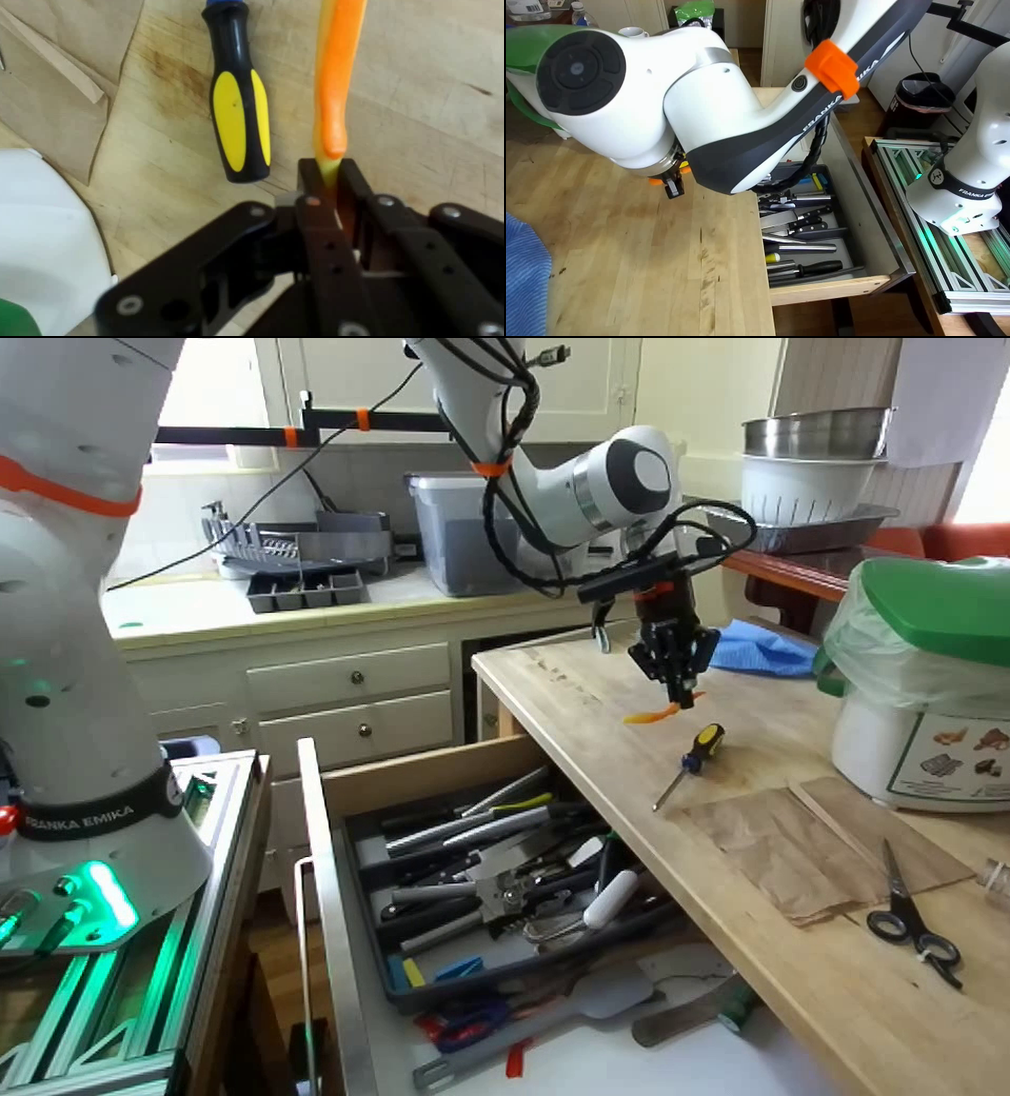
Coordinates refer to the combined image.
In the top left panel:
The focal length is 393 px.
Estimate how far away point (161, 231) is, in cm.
26.8
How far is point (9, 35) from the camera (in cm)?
29.1
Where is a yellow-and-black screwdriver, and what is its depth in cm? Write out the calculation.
Location: (241, 111)
Opposite edges: (211, 82), (259, 76)
Span in pixels = sqrt((259 - 211)^2 + (82 - 76)^2) = 48 px
True span ≈ 2.5 cm
Depth = focal length * true span / span in pixels = 393 * 2.5 / 48 = 20.5 cm
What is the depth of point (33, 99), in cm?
29.3
